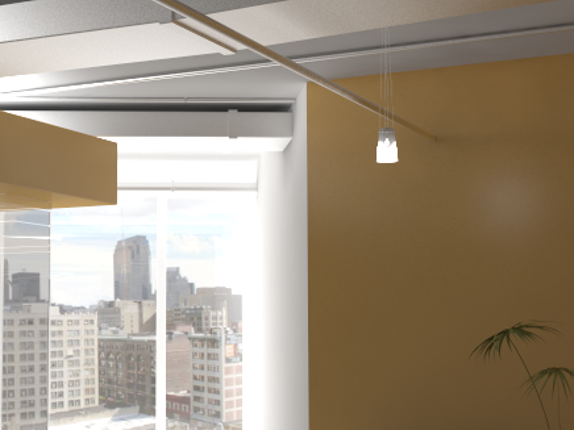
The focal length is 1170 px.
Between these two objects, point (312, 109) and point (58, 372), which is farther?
point (58, 372)

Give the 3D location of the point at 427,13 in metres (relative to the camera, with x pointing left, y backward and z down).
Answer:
(-0.95, -8.23, -1.38)

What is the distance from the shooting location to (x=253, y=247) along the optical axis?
18329 mm

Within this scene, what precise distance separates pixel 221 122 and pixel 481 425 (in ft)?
14.8

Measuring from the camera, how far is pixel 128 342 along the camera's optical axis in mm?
19883

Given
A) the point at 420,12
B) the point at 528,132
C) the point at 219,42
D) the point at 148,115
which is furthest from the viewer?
the point at 148,115

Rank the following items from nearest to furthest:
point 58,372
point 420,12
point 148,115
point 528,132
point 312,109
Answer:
point 420,12 < point 528,132 < point 312,109 < point 148,115 < point 58,372

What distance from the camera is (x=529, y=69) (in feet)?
37.8

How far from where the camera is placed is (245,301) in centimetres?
1970

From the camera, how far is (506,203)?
37.7 feet

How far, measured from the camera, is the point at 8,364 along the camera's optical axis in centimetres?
1173

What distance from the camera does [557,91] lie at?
1141cm

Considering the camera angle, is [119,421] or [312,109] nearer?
[312,109]

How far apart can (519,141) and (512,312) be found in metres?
1.64

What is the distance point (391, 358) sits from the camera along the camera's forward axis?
38.7ft

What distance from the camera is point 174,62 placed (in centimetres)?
1142

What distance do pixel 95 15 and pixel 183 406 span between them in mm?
12497

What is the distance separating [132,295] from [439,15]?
12.6 metres

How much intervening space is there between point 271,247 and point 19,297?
4.55 meters

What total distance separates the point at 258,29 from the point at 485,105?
12.7 feet

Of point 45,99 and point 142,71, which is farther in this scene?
point 45,99

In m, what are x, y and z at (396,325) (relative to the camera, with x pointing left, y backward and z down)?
(-1.08, -11.81, 1.10)

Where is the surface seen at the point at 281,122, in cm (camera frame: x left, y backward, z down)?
(8, -1354, -106)
